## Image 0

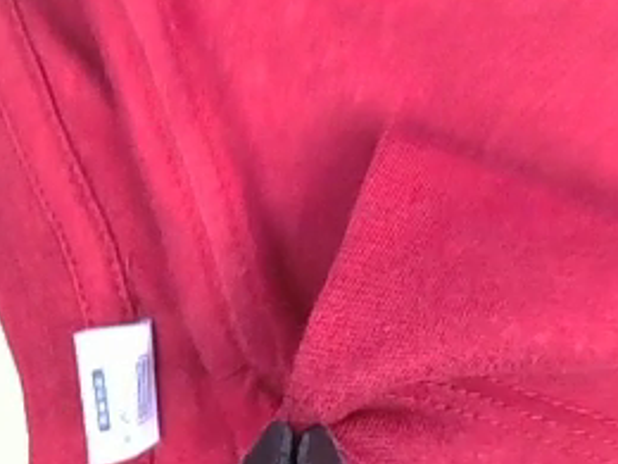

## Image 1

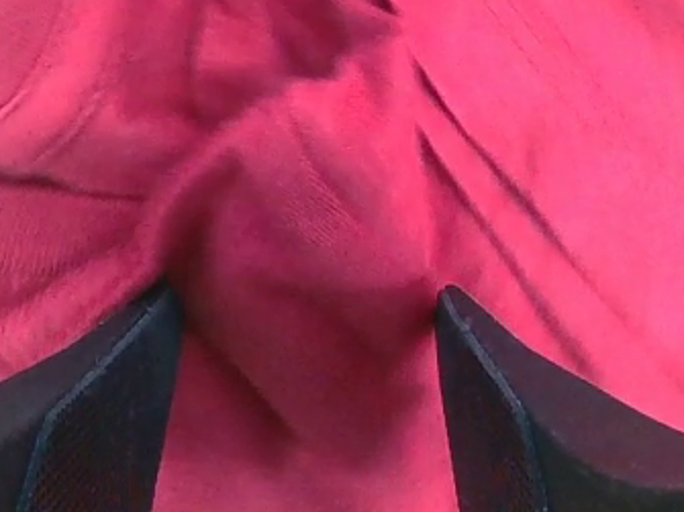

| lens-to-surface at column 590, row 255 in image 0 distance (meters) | 0.177 |
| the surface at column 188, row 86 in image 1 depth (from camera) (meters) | 0.134 |
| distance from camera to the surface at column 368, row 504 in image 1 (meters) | 0.160 |
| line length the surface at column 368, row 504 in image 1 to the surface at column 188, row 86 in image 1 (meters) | 0.087 |
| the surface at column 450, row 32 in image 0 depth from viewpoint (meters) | 0.180 |
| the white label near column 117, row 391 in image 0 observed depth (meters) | 0.182 |
